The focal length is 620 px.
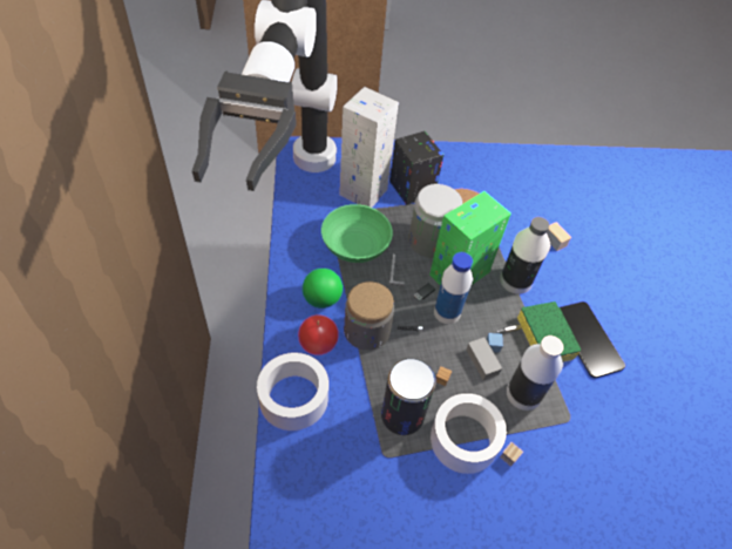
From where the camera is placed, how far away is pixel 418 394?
836mm

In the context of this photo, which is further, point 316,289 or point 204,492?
point 204,492

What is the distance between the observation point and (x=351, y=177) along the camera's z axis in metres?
1.159

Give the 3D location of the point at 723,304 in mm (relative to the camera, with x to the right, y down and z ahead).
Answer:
(657, 55, 1116)

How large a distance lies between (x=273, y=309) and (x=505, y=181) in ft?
1.810

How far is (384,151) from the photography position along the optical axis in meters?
1.116

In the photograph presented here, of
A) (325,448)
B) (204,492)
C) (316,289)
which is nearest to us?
(325,448)

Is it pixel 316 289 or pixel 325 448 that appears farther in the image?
pixel 316 289

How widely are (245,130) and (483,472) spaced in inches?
77.43

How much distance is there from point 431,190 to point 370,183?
0.125 meters

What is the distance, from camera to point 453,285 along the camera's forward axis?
969 mm

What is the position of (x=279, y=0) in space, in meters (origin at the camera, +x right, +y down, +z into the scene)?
(-0.116, -0.370, 0.849)

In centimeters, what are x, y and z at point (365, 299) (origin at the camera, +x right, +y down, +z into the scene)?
(0.0, 3.9, 95.8)

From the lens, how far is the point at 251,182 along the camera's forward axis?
2.343 ft

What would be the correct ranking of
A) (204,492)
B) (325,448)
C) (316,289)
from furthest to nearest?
(204,492) > (316,289) > (325,448)

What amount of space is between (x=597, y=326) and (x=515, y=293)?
0.150 metres

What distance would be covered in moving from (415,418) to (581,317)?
1.248 ft

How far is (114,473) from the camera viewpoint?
3.461 ft

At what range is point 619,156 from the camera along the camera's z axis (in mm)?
1344

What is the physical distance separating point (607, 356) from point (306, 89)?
69.2 cm

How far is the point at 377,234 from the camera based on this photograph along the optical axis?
114.7 cm

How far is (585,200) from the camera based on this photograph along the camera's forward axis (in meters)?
1.256
